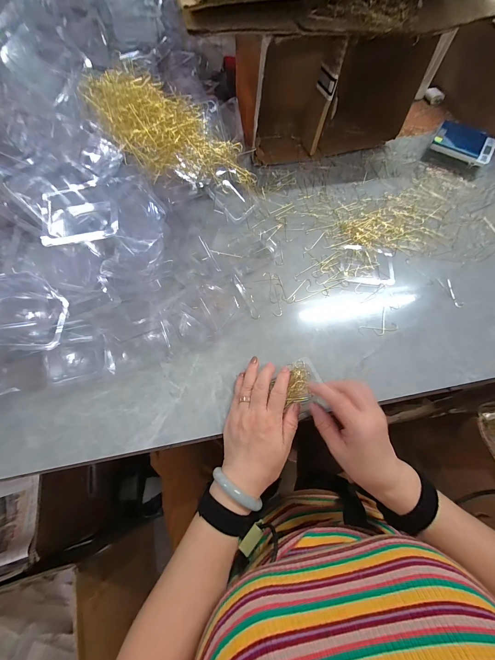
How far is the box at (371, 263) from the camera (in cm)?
45.3
